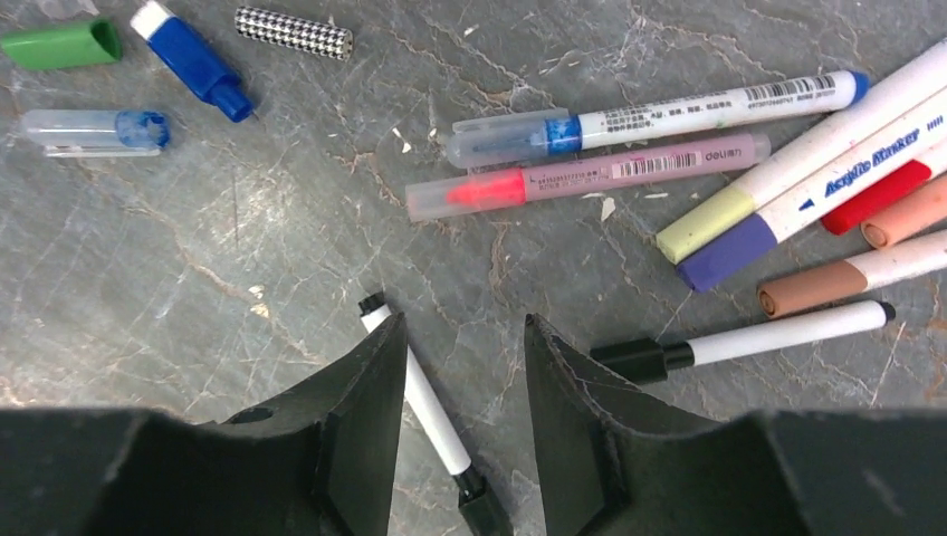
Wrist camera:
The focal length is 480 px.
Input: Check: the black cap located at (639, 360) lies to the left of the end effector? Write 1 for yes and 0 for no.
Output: 0
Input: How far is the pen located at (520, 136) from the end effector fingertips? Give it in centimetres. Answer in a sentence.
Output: The distance separating the pen located at (520, 136) from the fingertips is 6.3 cm.
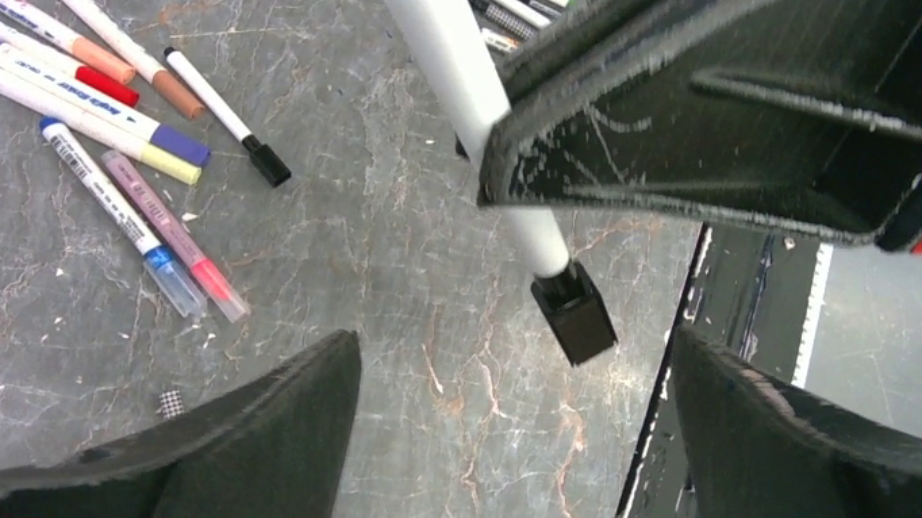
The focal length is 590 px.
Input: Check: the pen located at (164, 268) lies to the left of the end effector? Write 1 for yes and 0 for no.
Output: 1
